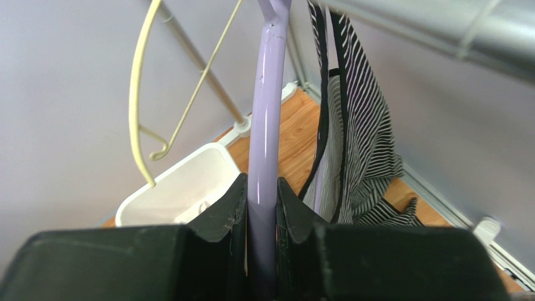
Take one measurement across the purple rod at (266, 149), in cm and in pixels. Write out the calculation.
True span ≈ 1.2 cm
Endpoints: (249, 148), (278, 150)
Apparent span = √((278 − 249)² + (150 − 148)²) = 29 px
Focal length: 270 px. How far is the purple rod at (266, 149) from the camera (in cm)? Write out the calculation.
Depth = focal length × true span ÷ apparent span = 270 × 1.2 ÷ 29 = 11.2 cm
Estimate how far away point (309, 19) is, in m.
0.589
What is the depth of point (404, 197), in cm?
56.8
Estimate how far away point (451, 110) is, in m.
0.385
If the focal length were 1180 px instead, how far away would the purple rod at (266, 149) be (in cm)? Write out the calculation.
Depth = focal length × true span ÷ apparent span = 1180 × 1.2 ÷ 29 = 48.8 cm
